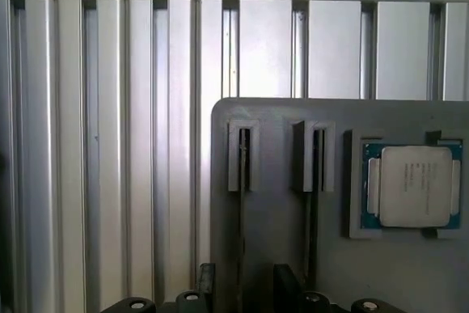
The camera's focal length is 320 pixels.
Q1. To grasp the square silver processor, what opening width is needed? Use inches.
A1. Around 1.5 inches

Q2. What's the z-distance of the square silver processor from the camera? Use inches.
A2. Around 6.4 inches

